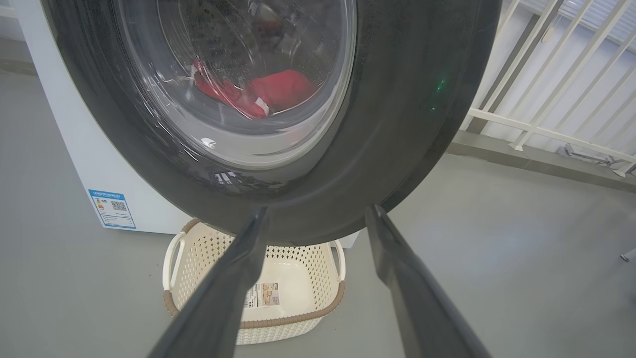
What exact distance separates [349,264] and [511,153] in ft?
4.072

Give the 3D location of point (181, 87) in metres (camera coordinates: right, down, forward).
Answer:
(-0.220, -0.141, 0.388)

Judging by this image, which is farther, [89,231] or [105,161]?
[89,231]

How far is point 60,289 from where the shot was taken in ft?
1.395

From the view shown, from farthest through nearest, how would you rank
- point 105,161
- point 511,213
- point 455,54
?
point 511,213
point 105,161
point 455,54

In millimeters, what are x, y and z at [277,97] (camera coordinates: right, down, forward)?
(-71, -140, 441)

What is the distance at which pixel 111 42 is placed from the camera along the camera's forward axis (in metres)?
0.296

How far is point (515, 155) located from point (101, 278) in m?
1.743

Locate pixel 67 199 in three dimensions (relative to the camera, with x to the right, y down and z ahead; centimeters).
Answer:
(-62.1, 6.4, 57.5)

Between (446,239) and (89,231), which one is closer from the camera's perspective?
(89,231)

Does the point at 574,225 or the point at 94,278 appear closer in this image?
the point at 94,278

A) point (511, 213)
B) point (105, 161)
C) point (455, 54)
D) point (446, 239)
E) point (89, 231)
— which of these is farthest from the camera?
point (511, 213)

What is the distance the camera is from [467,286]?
24.79 inches

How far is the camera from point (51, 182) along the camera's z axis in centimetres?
60.3

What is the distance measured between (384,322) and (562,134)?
162.6 cm

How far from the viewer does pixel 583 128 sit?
4.294ft

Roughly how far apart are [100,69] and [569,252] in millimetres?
1372

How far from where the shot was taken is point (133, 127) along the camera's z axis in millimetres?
340

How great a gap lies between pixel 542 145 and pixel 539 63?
1.708 feet

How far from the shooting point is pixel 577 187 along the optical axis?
1.248 meters

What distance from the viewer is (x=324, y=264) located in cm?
49.0

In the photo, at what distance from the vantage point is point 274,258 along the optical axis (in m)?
0.567

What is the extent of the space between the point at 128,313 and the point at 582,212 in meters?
1.712
